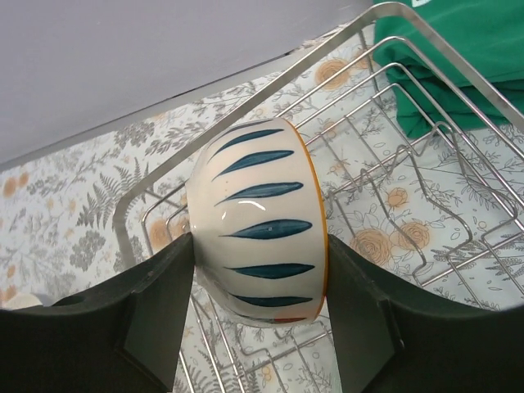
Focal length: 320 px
I'm wondering whether the white bowl is less wide than 10 cm. Return JSON.
Answer:
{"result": true}
Can u tell how long the white bowl is
(Unit: centimetres) Round it. Return JSON.
Answer:
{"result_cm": 9}
Which is the more faraway one, the green cloth or the dish rack? Return JSON.
Answer:
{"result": "dish rack"}
I'm wondering how far the white bowl at pixel (257, 217) is from the dish rack at pixel (366, 188). (Unit: centimetres) Round it. Return JSON.
Answer:
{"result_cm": 23}
